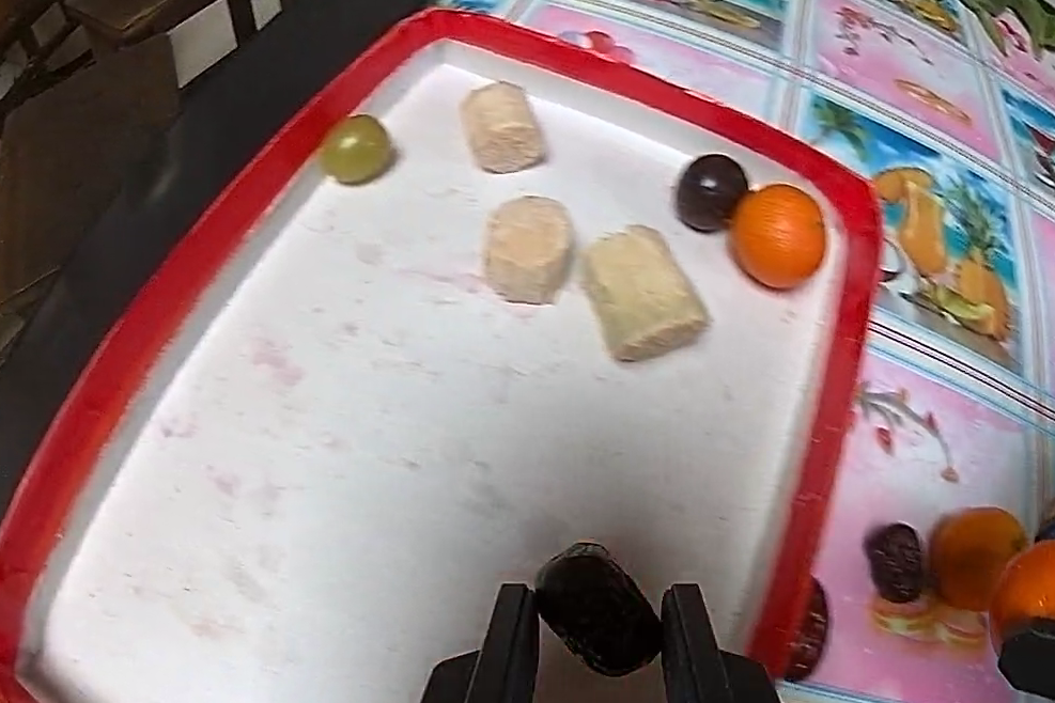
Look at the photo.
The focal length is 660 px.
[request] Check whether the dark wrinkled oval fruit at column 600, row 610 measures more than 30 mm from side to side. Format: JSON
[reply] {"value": false}
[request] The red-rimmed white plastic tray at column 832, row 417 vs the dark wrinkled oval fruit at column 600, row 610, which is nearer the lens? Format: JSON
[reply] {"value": "dark wrinkled oval fruit"}
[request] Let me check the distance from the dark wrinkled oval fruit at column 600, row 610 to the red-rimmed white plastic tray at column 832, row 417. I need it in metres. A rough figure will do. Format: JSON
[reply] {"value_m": 0.11}
